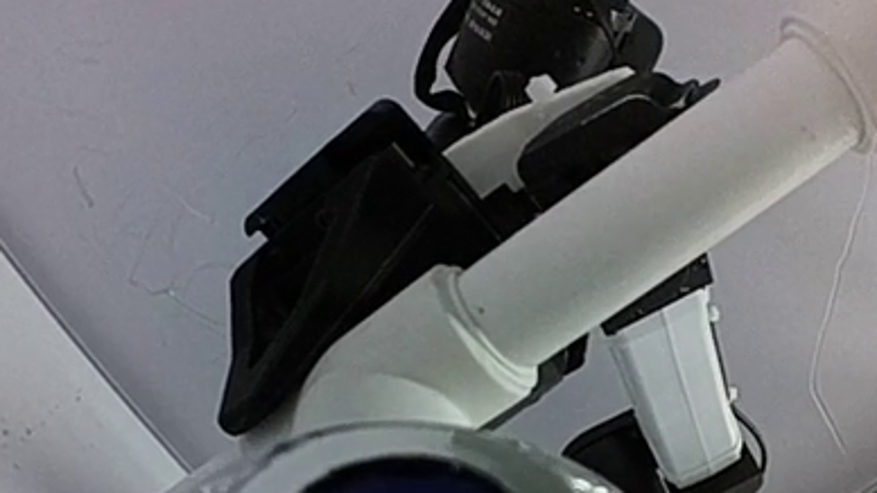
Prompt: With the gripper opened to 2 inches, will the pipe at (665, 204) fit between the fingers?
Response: yes

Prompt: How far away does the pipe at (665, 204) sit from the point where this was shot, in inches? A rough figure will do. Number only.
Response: 6

